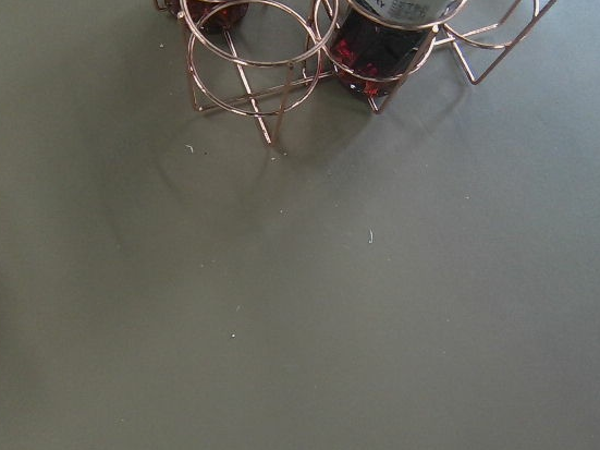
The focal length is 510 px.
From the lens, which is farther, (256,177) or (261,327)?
(256,177)

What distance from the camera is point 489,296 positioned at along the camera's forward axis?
1.233 ft

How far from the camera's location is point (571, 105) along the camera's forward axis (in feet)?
1.400

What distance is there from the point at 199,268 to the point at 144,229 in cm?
4.7

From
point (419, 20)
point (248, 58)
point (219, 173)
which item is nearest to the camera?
point (419, 20)

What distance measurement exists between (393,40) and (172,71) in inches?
6.53

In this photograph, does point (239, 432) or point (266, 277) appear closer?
point (239, 432)

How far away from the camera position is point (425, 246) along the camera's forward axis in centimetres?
37.8

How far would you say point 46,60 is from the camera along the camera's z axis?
14.52 inches

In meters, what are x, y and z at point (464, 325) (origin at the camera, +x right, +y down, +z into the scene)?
(0.119, 0.073, 0.368)

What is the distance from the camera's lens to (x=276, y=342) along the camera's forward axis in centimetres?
34.5

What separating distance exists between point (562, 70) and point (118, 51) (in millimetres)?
364

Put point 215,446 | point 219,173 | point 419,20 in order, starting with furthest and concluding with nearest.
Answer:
point 219,173 > point 215,446 > point 419,20

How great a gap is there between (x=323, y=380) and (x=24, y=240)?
0.222 metres

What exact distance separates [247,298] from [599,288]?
270 millimetres

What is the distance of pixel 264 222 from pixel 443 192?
0.462ft

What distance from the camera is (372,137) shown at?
0.393m

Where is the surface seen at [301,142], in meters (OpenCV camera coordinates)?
(0.001, -0.063, 0.383)

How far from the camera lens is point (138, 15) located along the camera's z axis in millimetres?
388

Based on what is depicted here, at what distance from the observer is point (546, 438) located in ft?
1.170

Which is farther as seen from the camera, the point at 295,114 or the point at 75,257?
the point at 295,114

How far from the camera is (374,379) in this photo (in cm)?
34.9

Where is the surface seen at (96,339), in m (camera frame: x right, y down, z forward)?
(-0.133, 0.075, 0.329)
